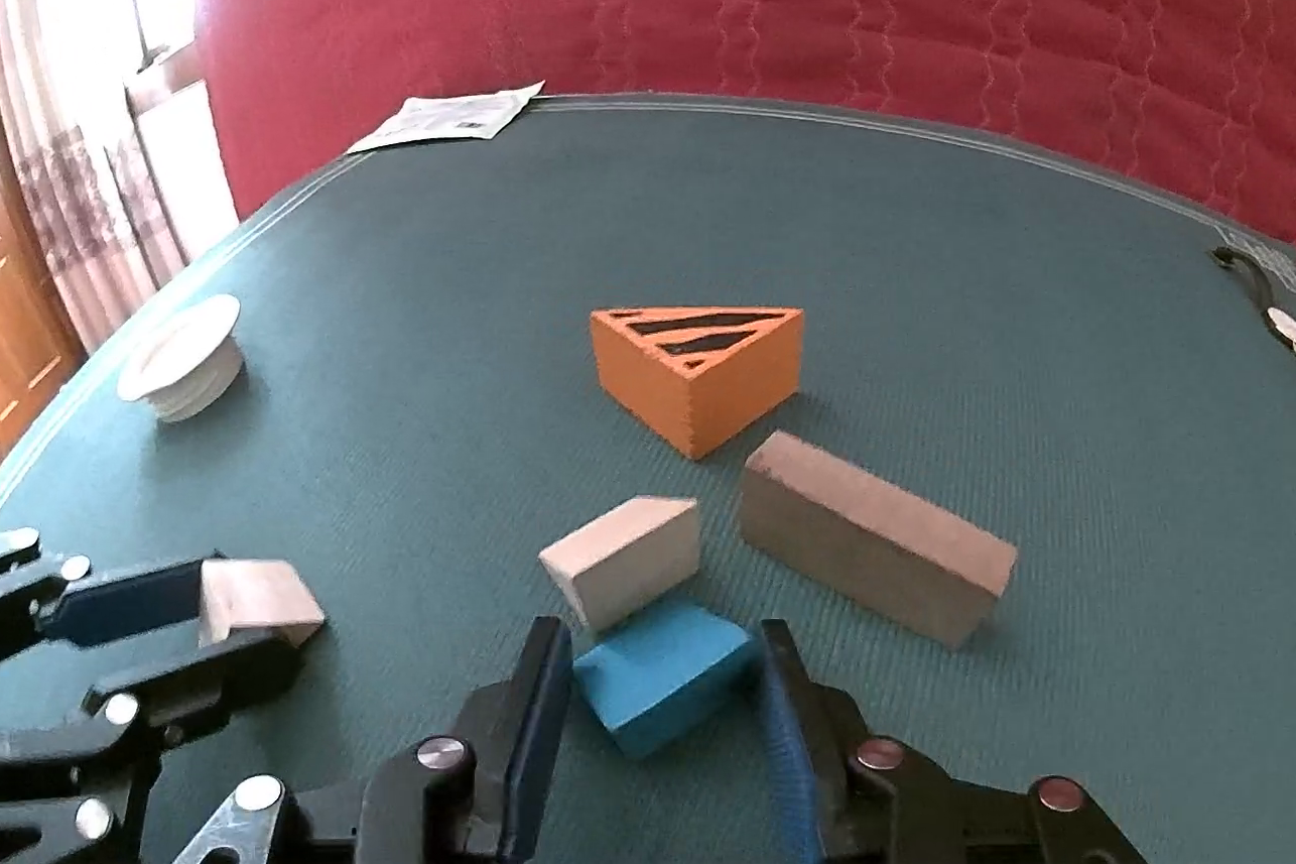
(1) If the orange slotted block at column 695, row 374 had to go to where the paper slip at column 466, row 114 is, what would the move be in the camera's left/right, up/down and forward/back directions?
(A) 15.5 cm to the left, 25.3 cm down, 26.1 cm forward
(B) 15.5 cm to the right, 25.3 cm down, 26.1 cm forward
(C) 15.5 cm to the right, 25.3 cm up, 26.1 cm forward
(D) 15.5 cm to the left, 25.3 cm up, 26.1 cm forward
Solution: D
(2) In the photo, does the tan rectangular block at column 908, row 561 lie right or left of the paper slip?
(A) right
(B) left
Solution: A
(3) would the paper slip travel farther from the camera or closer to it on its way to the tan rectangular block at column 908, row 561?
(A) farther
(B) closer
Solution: B
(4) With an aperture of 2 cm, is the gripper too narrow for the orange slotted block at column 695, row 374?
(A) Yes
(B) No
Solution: A
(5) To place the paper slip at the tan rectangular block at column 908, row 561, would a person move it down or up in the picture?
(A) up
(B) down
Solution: B
